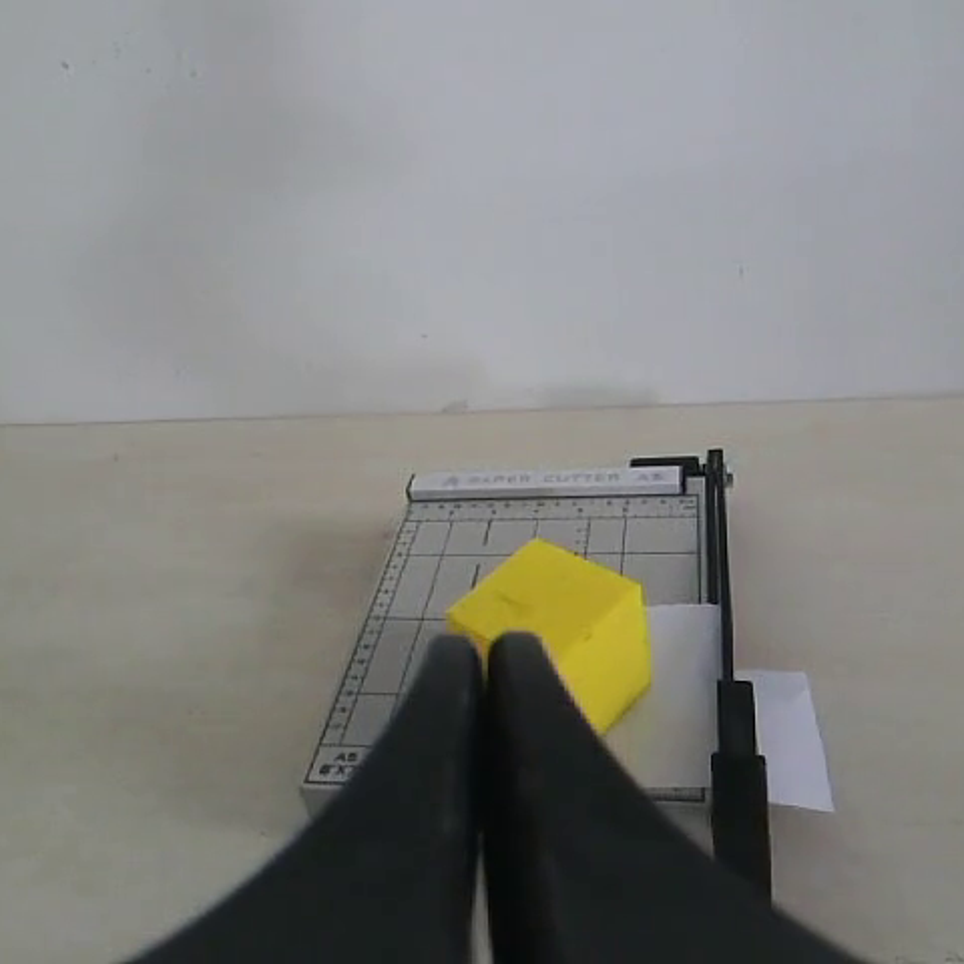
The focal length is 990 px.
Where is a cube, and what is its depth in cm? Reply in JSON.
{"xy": [577, 603], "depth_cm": 41.8}
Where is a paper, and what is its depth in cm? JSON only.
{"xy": [661, 742], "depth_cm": 42.3}
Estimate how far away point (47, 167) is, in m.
0.709
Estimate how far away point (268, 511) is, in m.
0.685
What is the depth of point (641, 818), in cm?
7.9
